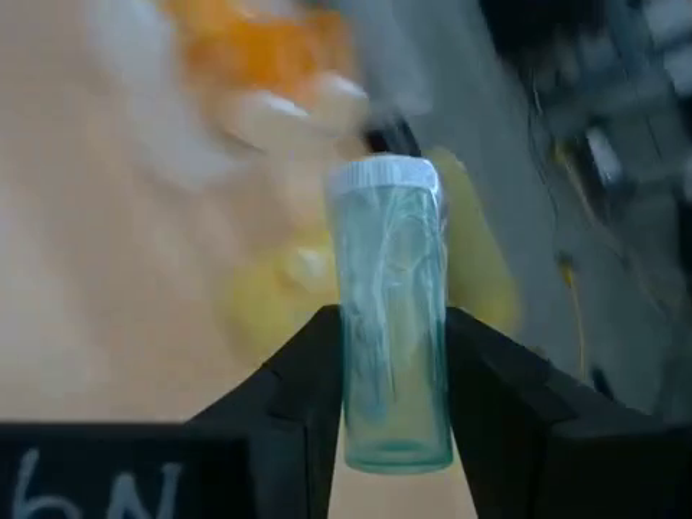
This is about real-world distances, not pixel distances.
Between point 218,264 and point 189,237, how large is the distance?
0.074ft

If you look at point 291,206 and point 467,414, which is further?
point 291,206

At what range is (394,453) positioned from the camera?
0.087 meters

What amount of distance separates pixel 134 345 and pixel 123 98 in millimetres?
133

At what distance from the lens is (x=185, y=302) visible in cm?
25.2

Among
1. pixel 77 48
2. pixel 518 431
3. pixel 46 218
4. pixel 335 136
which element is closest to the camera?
pixel 518 431

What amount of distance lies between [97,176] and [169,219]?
4.1 centimetres

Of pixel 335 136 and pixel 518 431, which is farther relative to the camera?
pixel 335 136

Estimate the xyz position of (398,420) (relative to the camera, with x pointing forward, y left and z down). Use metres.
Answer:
(0.088, -0.010, 0.030)

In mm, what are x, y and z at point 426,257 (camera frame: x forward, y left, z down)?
(95, -16, 0)

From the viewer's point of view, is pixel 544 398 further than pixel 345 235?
No

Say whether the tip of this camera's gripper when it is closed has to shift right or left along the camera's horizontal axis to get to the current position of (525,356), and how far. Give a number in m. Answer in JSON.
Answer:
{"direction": "right", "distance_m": 0.023}

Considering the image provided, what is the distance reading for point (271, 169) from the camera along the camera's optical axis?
12.22 inches

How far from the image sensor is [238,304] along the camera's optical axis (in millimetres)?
274

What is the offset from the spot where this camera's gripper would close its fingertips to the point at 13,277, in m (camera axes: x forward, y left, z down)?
(0.091, 0.154, -0.011)

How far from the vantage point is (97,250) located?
0.227 meters

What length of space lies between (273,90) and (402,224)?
224mm

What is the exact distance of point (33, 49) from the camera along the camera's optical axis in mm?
225

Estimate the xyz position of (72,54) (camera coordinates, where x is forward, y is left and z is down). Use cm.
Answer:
(23.8, 14.1, -10.6)

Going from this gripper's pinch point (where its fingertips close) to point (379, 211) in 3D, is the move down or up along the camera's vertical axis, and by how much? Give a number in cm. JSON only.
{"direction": "up", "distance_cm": 2.9}

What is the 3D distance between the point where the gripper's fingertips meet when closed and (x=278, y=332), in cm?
18.3

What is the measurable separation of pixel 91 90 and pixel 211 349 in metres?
0.151

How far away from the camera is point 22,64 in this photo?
22.1cm

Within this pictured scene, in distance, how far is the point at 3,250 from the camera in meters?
0.200

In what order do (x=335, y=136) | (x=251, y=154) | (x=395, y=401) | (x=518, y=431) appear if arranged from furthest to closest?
(x=335, y=136)
(x=251, y=154)
(x=395, y=401)
(x=518, y=431)

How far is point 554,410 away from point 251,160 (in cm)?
26.6

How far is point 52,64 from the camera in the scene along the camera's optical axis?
9.07 inches
